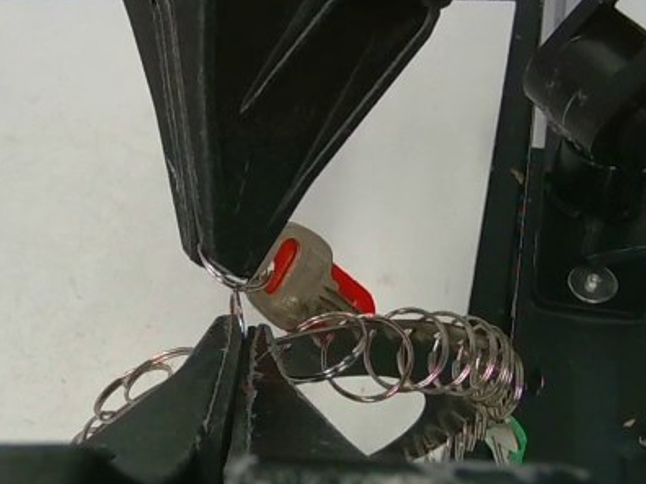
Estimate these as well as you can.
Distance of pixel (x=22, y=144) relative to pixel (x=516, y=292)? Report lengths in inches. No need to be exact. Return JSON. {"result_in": 19}
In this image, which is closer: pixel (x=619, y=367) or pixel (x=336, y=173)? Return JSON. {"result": "pixel (x=619, y=367)"}
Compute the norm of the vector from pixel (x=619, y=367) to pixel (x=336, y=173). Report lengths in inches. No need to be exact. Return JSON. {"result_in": 10}
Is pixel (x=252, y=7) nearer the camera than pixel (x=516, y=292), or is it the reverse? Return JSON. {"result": "pixel (x=252, y=7)"}
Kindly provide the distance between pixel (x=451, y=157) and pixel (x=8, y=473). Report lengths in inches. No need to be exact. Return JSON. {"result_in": 20}
